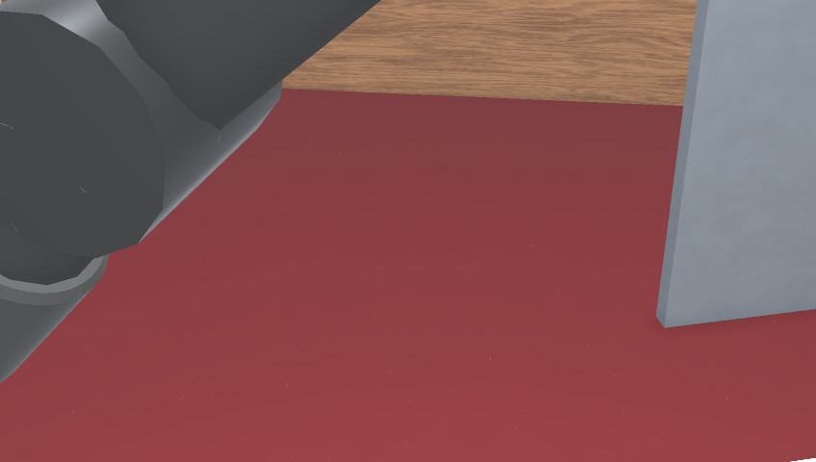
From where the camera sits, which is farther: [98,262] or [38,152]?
[98,262]

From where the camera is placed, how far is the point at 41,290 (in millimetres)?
315

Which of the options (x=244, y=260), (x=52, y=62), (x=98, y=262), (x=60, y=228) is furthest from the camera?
(x=244, y=260)

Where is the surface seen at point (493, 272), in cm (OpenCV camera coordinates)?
(19.7, 9.7, 216.1)

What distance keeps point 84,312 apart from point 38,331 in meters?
1.839

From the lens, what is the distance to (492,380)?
6.002ft

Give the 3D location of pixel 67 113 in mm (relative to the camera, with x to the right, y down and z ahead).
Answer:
(-91, -32, 251)

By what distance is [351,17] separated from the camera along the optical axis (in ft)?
0.798

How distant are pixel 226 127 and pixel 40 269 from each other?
0.083m

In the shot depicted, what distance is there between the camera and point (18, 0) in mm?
249

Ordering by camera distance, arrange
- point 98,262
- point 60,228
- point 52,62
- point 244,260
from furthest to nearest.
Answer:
point 244,260
point 98,262
point 60,228
point 52,62

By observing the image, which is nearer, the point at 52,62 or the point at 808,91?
the point at 52,62

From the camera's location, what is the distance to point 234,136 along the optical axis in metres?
0.293

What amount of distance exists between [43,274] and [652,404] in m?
1.588

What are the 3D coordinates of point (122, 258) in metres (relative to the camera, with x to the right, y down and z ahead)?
(-0.690, 0.066, 2.262)

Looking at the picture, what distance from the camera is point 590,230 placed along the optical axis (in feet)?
7.592

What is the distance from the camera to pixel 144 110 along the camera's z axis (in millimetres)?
243

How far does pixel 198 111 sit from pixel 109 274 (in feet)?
6.718

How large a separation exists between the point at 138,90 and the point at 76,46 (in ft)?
0.062

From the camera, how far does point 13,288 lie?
30.7 cm

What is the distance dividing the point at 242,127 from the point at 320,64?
9.439 ft

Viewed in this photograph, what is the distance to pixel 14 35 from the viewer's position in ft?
0.799

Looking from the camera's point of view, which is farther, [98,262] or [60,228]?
[98,262]
